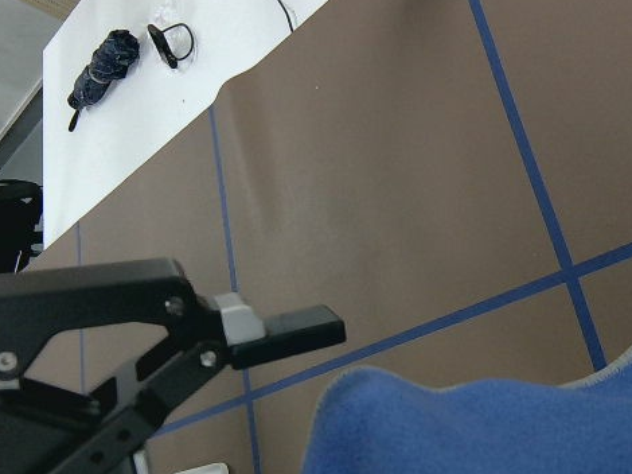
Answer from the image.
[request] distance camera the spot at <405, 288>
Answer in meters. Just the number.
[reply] 0.579
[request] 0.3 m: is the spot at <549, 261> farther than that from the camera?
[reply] yes
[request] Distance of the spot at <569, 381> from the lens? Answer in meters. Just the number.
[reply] 0.453
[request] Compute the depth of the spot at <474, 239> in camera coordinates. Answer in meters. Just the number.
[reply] 0.532
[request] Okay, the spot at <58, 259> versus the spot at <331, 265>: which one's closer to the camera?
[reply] spot at <331, 265>
